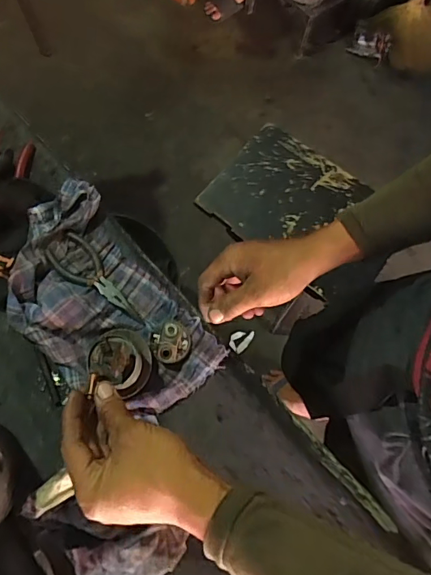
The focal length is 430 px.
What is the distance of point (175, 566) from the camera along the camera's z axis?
0.49 m

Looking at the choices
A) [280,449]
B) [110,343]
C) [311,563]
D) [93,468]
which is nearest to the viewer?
[311,563]

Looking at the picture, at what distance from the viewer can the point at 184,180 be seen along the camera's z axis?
1.54 metres

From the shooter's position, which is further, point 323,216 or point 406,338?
point 323,216

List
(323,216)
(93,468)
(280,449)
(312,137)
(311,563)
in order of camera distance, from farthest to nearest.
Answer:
1. (312,137)
2. (323,216)
3. (280,449)
4. (93,468)
5. (311,563)

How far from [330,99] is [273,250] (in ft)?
4.92

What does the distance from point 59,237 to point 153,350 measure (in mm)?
191

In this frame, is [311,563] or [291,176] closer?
[311,563]

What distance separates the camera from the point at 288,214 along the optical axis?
36.83 inches

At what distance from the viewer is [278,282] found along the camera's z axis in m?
0.45

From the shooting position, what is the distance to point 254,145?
98.5 cm

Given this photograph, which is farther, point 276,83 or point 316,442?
point 276,83

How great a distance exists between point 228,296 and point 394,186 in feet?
0.65

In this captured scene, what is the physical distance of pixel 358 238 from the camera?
1.443 ft

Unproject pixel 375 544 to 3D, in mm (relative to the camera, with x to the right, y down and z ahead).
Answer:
(152, 238, 503)

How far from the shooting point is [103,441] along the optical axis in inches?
17.23

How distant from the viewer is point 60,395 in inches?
20.71

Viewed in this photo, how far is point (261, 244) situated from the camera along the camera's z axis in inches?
17.96

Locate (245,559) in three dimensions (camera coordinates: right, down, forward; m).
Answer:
(0.018, 0.180, 0.350)

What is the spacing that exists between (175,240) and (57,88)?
0.80 m

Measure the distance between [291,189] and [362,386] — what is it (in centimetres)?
55.7

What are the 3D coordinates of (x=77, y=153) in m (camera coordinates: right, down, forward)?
(-0.561, -0.547, 1.647)

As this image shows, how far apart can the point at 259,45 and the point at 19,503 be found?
179.3 centimetres
